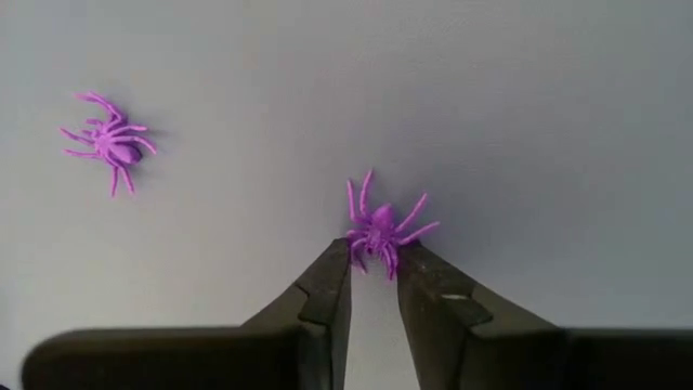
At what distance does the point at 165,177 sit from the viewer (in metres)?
0.118

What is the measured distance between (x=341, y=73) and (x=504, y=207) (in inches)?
2.22

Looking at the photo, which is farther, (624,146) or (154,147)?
(154,147)

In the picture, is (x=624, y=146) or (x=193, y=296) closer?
(x=624, y=146)

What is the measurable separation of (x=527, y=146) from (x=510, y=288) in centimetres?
4.0

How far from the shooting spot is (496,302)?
64 millimetres

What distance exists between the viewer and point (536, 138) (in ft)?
0.287

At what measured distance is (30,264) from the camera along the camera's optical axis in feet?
0.478

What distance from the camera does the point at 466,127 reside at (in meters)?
0.091

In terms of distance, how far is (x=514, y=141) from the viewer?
0.292ft

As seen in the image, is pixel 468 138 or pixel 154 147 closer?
pixel 468 138

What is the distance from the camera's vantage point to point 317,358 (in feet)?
0.154

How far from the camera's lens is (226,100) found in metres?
0.105

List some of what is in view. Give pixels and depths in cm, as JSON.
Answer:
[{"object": "purple spider", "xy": [378, 234], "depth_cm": 10.3}]

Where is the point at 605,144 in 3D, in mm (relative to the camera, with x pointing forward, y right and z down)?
(84, 63, -12)

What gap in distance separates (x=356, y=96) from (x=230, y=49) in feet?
0.130

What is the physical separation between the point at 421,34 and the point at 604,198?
0.202 ft

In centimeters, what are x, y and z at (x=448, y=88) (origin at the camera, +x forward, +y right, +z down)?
(9.0, 2.6, -2.7)
